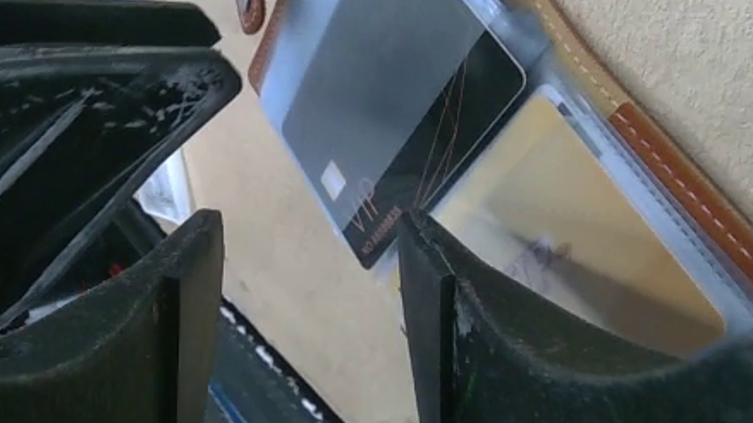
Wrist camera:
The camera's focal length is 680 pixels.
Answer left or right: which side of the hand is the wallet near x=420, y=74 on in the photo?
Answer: right
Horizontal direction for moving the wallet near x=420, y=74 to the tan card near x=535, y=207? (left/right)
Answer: right
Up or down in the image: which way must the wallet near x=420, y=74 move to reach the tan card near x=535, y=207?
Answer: down
